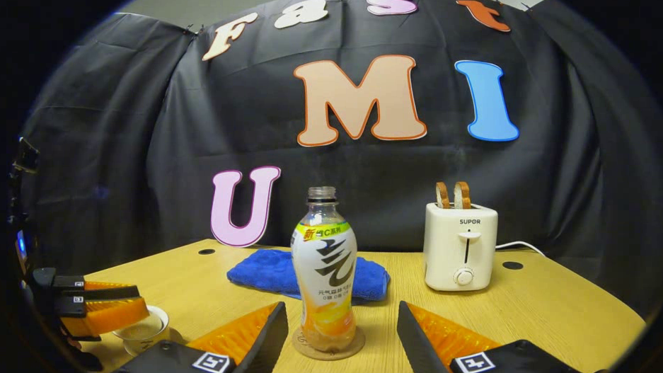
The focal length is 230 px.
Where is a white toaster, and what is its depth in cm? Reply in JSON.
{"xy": [460, 230], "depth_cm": 35.0}
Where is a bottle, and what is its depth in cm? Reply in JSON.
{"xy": [322, 242], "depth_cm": 20.9}
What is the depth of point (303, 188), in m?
0.718
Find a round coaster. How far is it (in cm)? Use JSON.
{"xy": [300, 343], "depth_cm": 24.0}
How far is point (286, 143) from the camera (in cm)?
69.0
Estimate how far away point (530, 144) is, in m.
0.540
